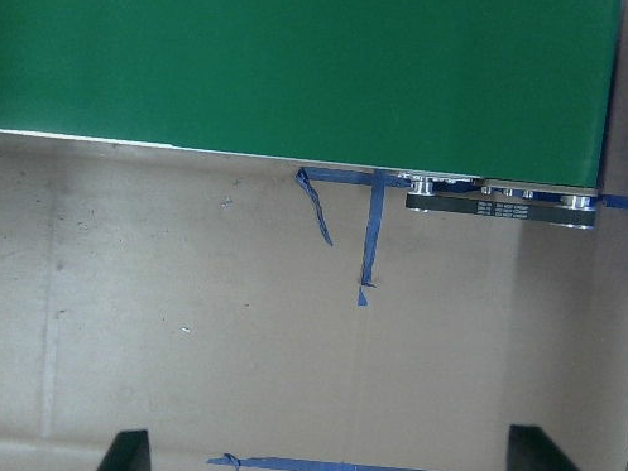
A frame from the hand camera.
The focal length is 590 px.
how far is the spot at <271, 86> from the spot at <489, 255> in real life
Give it in millimetres. -> 223 millimeters
Which is closer to the camera if you compare the spot at <489, 255> and the spot at <81, 113>? -> The spot at <81, 113>
I need to know if the spot at <271, 86> is closer than 300 millimeters to the camera. (yes/no) -> No
depth of the spot at <492, 451>
Give it in millimetres. -> 493 millimeters
How distant is the spot at <81, 113> from the spot at <95, 190> (millimetres)? -> 91 millimeters
Between the spot at <452, 174> and the spot at <66, 443>, which is at greater depth? -> The spot at <66, 443>
